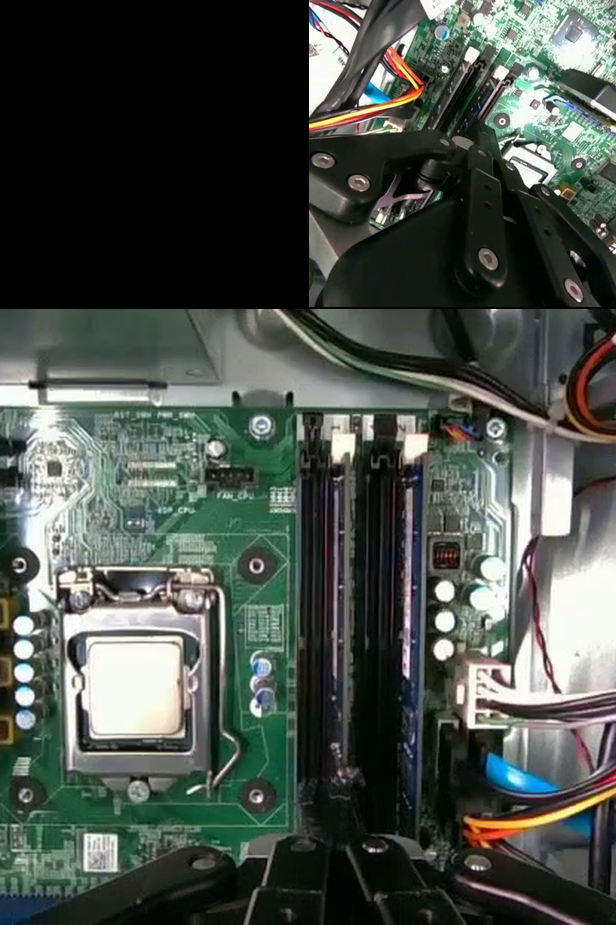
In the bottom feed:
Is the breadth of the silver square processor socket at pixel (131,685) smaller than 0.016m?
no
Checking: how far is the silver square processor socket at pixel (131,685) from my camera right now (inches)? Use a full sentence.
In camera coordinates, the silver square processor socket at pixel (131,685) has a depth of 7.2in.
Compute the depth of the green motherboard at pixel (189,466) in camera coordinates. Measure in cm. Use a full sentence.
From the lens, the green motherboard at pixel (189,466) is about 18.4cm away.
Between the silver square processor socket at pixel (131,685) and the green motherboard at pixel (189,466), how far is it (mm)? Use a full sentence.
The direct distance between the green motherboard at pixel (189,466) and the silver square processor socket at pixel (131,685) works out to 70mm.
